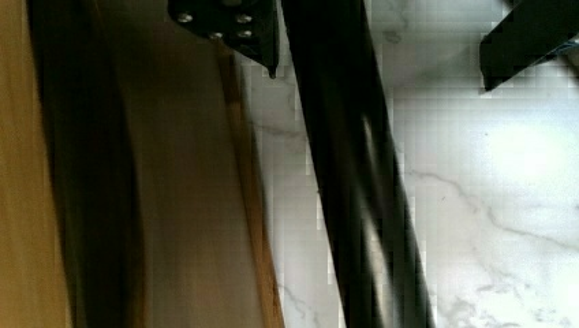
### What depth does the camera see the surface at column 251, row 175 at?
approx. 189 mm

### So how far away from us is the surface at column 493, row 224 in this picture?
approx. 173 mm

### So how far away from us is the surface at column 403, row 148 in this picture?
approx. 182 mm

### What's the range from the camera to the surface at column 460, row 166?
approx. 177 mm

